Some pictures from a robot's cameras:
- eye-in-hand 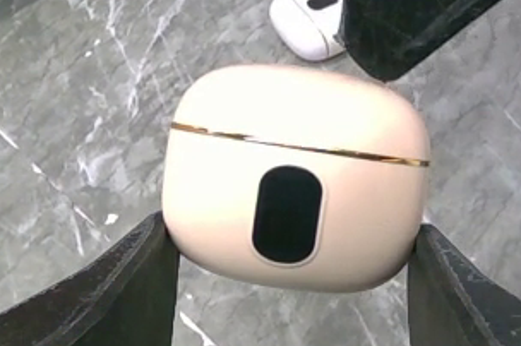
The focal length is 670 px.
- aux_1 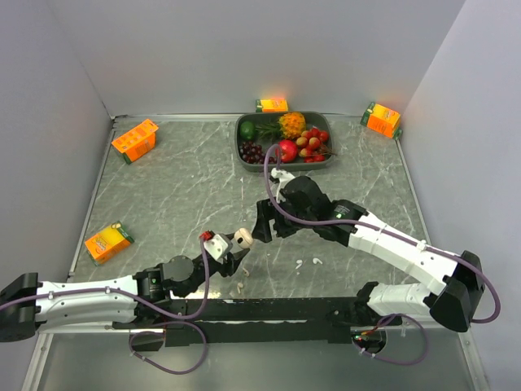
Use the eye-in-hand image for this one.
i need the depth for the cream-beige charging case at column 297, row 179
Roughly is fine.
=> 0.13 m
